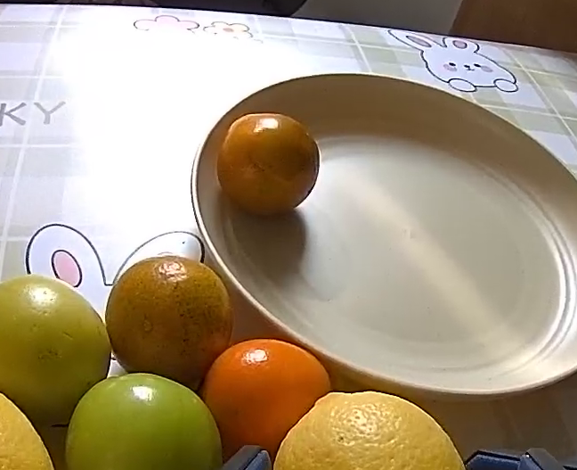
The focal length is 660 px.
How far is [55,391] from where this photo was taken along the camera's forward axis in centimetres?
17.8

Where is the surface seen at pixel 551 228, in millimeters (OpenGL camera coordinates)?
(127, 5, -307)

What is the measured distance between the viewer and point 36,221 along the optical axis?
263 mm

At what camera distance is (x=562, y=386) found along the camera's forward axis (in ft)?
0.818

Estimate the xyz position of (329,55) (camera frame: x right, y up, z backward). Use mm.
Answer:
(23, 111, -401)

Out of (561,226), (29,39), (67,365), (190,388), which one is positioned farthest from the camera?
(29,39)

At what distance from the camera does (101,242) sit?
262 mm

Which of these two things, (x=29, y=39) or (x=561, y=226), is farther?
(x=29, y=39)

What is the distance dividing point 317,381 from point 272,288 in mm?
61

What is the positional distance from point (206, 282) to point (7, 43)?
23.9cm

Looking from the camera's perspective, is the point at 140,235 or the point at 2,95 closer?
the point at 140,235

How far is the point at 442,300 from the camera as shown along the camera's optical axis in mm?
266

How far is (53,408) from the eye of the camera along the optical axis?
0.178m

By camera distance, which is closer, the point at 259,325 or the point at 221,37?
the point at 259,325

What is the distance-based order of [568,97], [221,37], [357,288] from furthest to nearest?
[568,97], [221,37], [357,288]

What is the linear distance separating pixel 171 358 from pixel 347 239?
108mm

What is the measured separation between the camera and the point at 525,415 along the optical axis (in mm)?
237

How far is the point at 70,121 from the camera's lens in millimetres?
312

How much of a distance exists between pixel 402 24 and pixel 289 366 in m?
1.240

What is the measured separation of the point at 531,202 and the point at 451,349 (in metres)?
0.109

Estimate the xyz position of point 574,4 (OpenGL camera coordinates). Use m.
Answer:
(0.258, 0.223, -0.557)

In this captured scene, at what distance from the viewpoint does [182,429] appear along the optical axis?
0.559 ft

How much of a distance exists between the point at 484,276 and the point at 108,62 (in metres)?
0.231
